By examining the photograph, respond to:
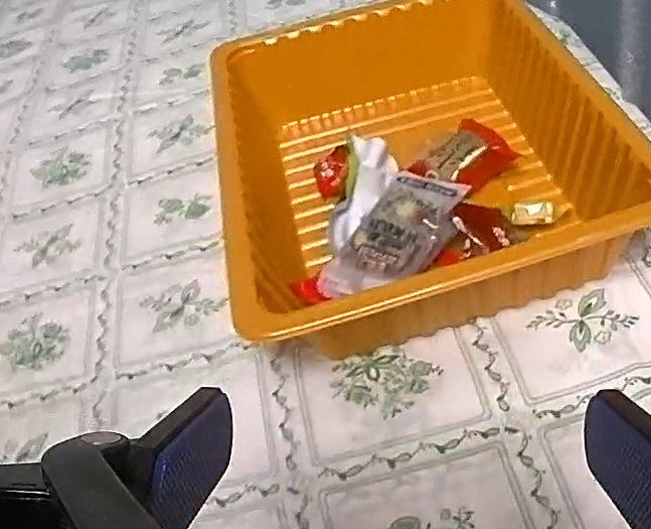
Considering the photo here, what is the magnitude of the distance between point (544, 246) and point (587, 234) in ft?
0.066

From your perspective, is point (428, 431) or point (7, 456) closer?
point (428, 431)

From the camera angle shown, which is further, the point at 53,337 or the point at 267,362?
the point at 53,337

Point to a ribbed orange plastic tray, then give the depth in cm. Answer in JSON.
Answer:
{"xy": [621, 130], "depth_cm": 36.0}

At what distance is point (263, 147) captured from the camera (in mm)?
475

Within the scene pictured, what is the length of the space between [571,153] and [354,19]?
185mm

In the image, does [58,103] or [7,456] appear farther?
[58,103]

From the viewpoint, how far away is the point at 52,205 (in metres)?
0.527

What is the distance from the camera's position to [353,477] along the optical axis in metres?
0.331

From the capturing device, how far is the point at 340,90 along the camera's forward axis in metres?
0.526

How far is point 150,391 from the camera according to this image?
390 mm

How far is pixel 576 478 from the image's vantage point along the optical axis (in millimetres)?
304

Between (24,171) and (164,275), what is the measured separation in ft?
0.653

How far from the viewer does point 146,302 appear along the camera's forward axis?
0.439 meters

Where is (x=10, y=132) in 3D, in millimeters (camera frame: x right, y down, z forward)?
(-278, -111, 615)

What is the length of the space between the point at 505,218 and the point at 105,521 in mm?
348

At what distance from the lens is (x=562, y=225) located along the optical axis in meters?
0.408

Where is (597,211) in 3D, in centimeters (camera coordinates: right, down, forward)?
(14.6, -2.8, 38.9)
